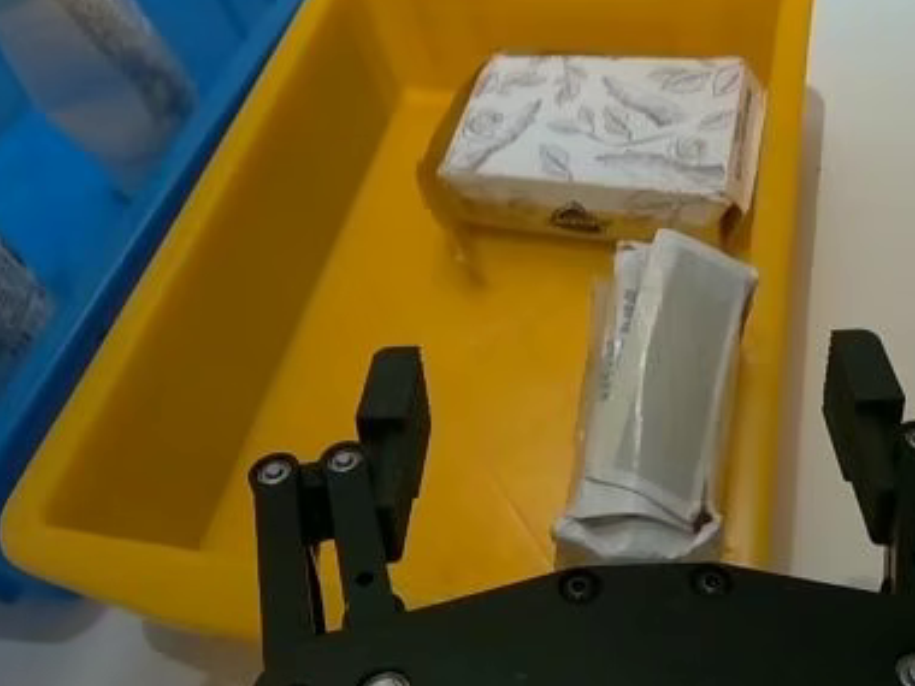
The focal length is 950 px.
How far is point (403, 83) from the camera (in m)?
0.381
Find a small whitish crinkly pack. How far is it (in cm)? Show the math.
Pixel: (660, 393)
Endpoints: (589, 392), (725, 411)
Size in pixels = √((725 - 589)² + (411 - 392)²) = 137 px
True size ≈ 2.6 cm
Distance = focal length · true size / size in pixels = 950 · 2.6 / 137 = 18.0 cm
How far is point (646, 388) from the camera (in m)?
0.173
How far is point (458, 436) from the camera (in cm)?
29.3
